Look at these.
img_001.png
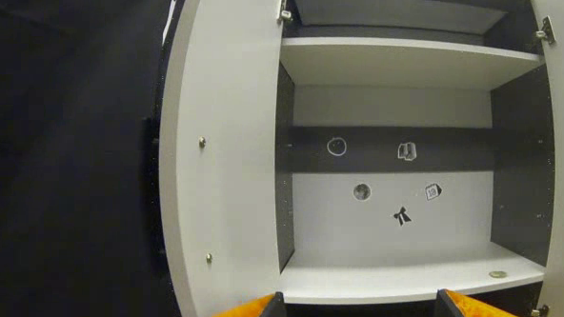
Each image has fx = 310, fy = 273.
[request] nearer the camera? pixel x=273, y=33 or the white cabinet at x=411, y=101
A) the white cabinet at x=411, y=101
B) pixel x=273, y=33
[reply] B
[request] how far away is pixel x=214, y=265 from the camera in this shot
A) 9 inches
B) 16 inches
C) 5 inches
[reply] A
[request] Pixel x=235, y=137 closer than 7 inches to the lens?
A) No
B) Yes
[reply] A
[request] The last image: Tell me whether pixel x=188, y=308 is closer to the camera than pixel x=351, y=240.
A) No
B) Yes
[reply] B
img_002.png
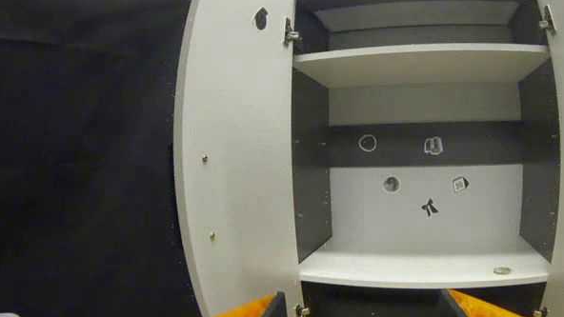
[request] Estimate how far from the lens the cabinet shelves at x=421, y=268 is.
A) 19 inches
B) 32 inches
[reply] A
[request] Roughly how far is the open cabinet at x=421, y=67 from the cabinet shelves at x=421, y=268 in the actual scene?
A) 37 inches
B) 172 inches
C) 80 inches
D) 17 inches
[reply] D
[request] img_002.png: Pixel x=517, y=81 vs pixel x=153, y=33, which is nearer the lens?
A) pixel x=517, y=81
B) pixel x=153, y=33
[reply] A
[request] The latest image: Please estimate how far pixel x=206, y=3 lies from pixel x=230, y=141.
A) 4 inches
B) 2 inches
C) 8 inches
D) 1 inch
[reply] C
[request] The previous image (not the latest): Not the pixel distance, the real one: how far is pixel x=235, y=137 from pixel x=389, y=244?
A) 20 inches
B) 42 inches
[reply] A
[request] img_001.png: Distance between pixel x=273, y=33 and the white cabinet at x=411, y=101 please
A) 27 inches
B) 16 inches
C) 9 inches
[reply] B
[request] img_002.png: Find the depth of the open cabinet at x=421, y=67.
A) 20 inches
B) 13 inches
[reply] A
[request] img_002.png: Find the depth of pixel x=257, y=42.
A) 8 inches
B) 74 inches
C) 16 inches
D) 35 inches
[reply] C
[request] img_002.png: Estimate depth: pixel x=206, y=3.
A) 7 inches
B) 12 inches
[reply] B
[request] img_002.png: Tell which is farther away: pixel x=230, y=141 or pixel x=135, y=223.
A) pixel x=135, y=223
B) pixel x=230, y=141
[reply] A
